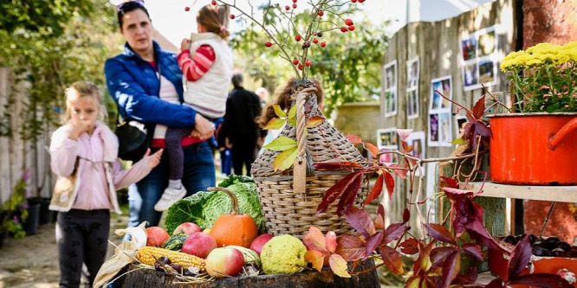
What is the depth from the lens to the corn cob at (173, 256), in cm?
159.3
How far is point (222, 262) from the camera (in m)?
1.496
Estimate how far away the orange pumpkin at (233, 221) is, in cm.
177.9
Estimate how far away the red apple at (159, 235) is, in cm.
182.5
